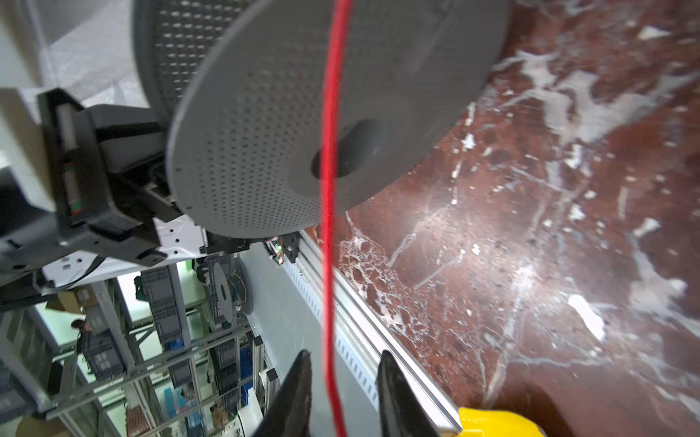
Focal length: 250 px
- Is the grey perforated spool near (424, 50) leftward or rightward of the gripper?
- Right.
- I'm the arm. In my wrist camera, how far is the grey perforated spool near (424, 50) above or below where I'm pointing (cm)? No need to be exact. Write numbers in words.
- Ten centimetres up.
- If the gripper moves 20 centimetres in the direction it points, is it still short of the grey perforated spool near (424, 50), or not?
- Nope.
